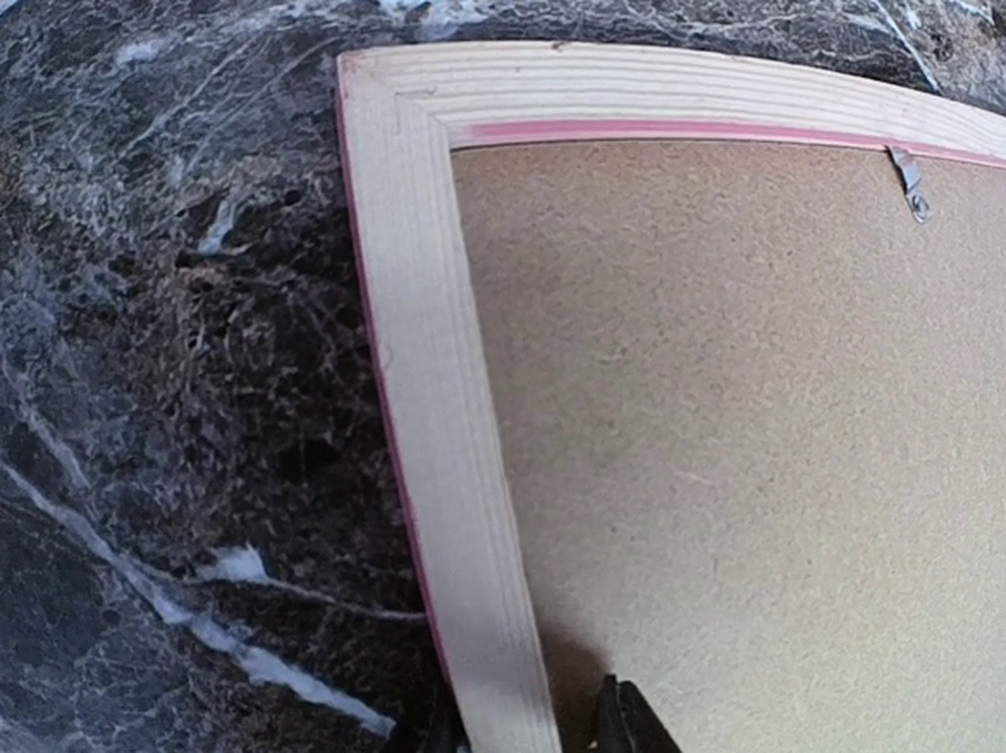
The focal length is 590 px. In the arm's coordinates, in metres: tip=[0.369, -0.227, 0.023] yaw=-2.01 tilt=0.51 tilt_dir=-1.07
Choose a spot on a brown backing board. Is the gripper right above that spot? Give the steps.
Brown backing board: at (786, 399)
Where the gripper would land: (527, 710)
Gap right in the picture ~ 0.059 m
Gap up in the picture ~ 0.053 m
Picture right, in the arm's axes = (cos(yaw), sin(yaw)) = (cos(-2.01), sin(-2.01)) = (-0.425, -0.905)
Picture up, in the arm's axes = (-sin(yaw), cos(yaw)) = (0.905, -0.425)
Move = gap right * picture right + gap up * picture up = 0.059 * (-0.425, -0.905) + 0.053 * (0.905, -0.425) = (0.023, -0.076) m
New position = tip + move = (0.369, -0.227) + (0.023, -0.076) = (0.392, -0.303) m
Distance to move = sqrt(0.023**2 + (-0.076)**2) = 0.079 m
Lined up (within 0.02 m)? 0.079 >= 0.02, so no
